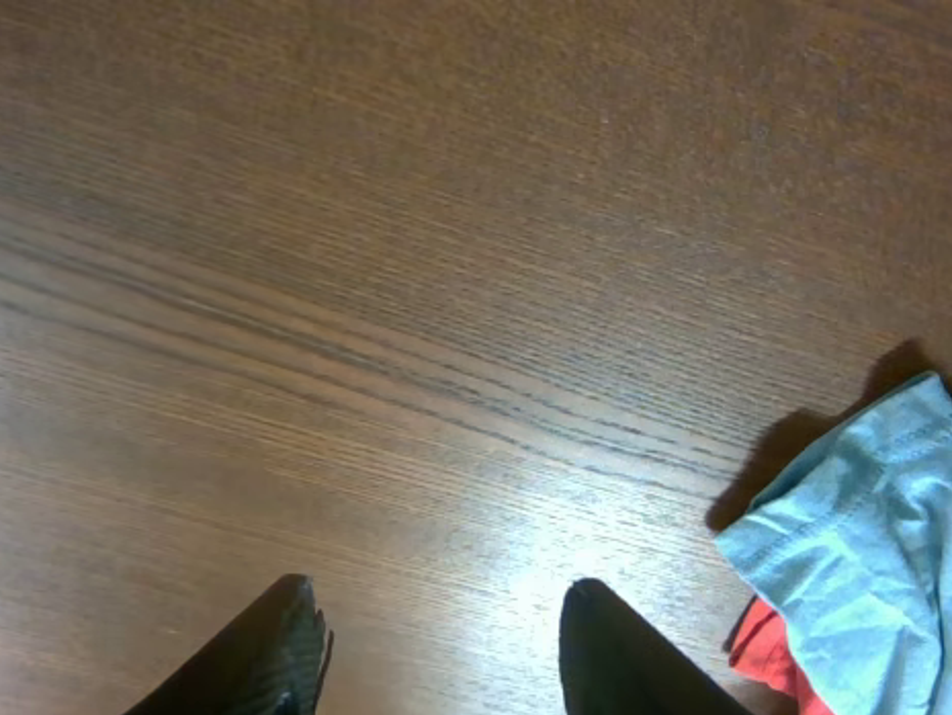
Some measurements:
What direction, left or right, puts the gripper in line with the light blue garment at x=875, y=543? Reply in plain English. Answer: Compared with the jaws, the light blue garment at x=875, y=543 is off to the right.
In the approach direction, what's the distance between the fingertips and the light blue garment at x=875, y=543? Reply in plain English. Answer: Projected onto the approach axis, the distance from the fingertips to the light blue garment at x=875, y=543 comes to 12.0cm.
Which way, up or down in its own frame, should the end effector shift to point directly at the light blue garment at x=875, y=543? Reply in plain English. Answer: For pointing at the light blue garment at x=875, y=543, the required vertical shift in the gripper's frame is down.
